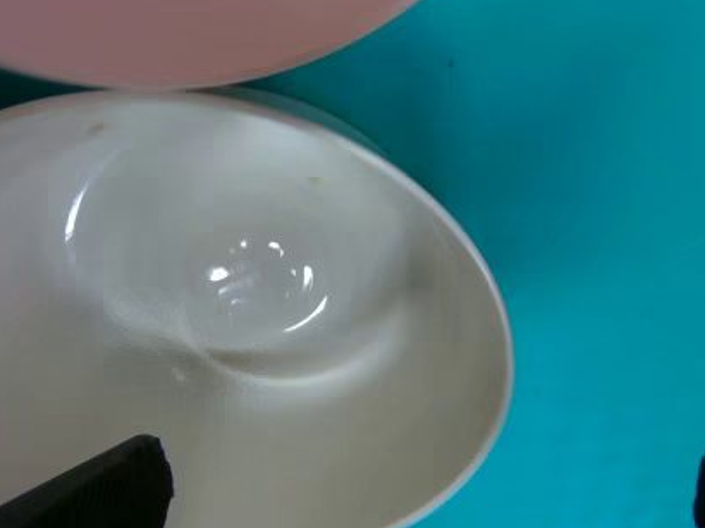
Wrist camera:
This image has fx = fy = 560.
1. Looking at this shot, are the fingertips on the right side of the pink plate at <133, 23>?
yes
2. Does a forward move of 3 in leave the gripper's fingertips short of the white bowl at <176, 274>?
no
3. i need to know: does the pink plate at <133, 23> go farther from the camera or closer to the camera when it's moved to the white bowl at <176, 274>?
farther
4. The gripper should back off from the white bowl at <176, 274>; which way should it move sideways?
right
5. Should the white bowl at <176, 274> go down or up in the frame in order to reach the pink plate at <133, 23>?
up
